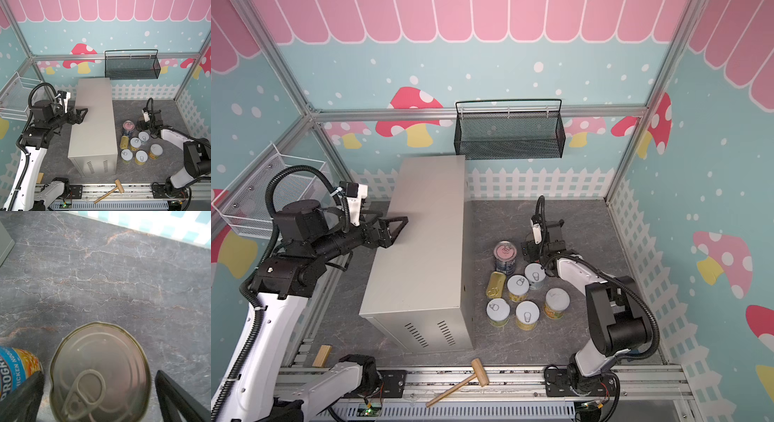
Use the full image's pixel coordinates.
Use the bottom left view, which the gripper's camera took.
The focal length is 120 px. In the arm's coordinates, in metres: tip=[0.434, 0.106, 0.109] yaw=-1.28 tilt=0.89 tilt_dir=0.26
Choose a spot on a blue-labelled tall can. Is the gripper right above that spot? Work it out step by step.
Blue-labelled tall can: at (2, 369)
Where the gripper would land: (97, 379)
Error right in the picture ≈ -0.083 m
Error up in the picture ≈ 0.006 m
Picture right, in the arm's axes = (cos(yaw), sin(yaw)) = (cos(-1.28), sin(-1.28)) = (0.287, -0.958)
Picture up, in the arm's axes = (-sin(yaw), cos(yaw)) = (0.958, 0.287)
Move = error right × picture right + error up × picture up = -0.083 × (0.287, -0.958) + 0.006 × (0.958, 0.287) = (-0.018, 0.081) m
Target = tip + move = (0.434, 0.106) + (-0.018, 0.081) = (0.416, 0.187) m
Length of the move = √((-0.018)² + 0.081²) = 0.083 m
Lined up (within 0.02 m)? 0.083 ≥ 0.02, so no
